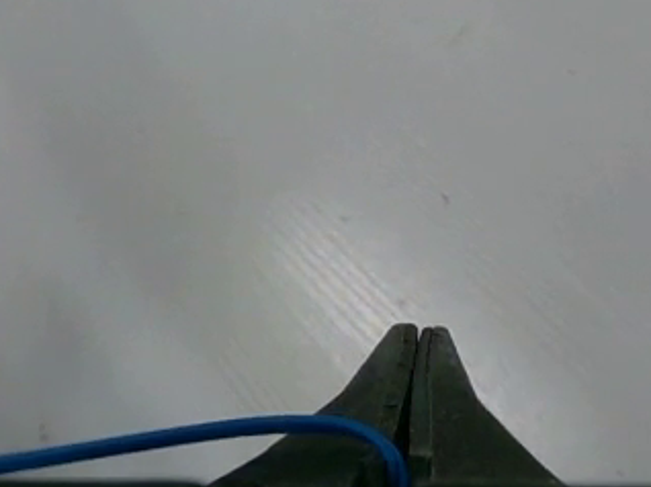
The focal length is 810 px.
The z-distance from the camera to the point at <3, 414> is 42.5 cm.
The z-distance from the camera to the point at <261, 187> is 43.7 cm.
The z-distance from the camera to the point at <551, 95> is 41.0 cm.
